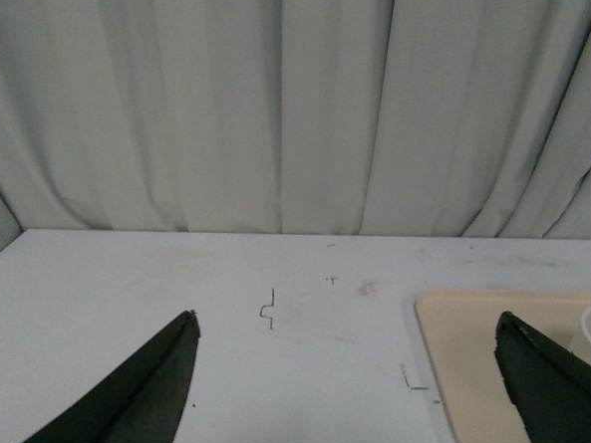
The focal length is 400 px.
Estimate the distance between the camera and the surface at (21,76). [millimeters] A rough figure will do. Answer: 478 mm
How far are the surface at (427,321) and the surface at (133,292) from each other? [millimeters] A rough figure will do. Answer: 360 mm
depth of the surface at (427,321)
[millimeters] A rough figure will do. Answer: 456 mm
Is the surface at (174,339) at a shallower depth than the surface at (126,95)? Reply YES or NO. Answer: YES
